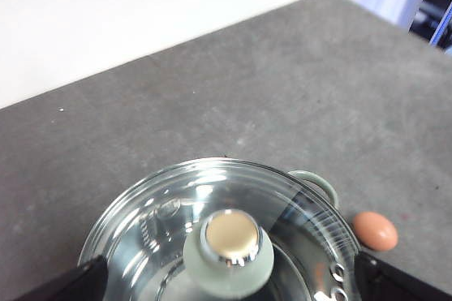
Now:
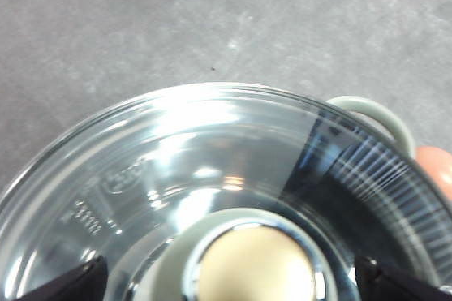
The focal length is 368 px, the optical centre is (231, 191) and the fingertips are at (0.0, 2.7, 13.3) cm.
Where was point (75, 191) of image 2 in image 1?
[141, 214]
